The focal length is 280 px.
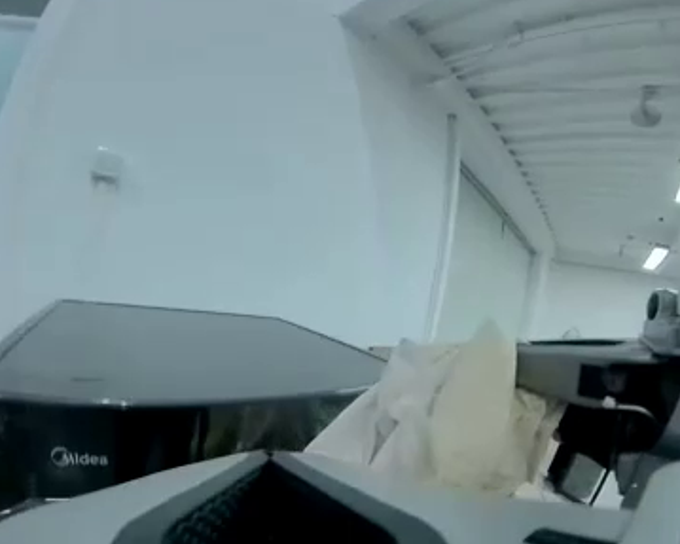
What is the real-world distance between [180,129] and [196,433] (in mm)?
969

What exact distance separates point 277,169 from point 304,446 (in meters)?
1.03

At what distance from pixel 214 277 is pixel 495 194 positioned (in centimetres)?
314.6

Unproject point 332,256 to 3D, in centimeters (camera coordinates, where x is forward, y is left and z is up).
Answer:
(132.0, 3.3, 6.9)

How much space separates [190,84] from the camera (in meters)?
0.83

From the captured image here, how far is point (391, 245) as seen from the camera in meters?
1.62

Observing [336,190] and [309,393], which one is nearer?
[309,393]

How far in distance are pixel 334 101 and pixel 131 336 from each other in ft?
4.37

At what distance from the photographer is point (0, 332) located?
1.440 ft

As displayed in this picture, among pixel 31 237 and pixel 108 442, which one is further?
pixel 31 237

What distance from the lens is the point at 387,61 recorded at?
1549 millimetres

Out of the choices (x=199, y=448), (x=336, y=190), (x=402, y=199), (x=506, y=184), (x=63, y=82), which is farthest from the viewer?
(x=506, y=184)

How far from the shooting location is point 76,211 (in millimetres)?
611

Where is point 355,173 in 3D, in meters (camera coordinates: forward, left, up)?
(1.390, -0.082, 0.471)

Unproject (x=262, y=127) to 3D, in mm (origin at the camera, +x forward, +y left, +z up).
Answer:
(1034, 272, 561)

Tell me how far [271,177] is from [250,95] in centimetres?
32.8

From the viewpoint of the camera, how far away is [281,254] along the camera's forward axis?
3.699 ft

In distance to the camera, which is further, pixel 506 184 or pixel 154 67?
pixel 506 184

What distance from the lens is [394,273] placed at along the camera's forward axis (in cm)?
167.1

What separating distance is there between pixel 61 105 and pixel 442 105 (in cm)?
220.9

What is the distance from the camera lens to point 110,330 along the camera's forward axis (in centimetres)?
32.0

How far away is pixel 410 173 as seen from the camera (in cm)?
172.0

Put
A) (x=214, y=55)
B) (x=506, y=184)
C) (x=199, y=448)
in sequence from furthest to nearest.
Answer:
1. (x=506, y=184)
2. (x=214, y=55)
3. (x=199, y=448)
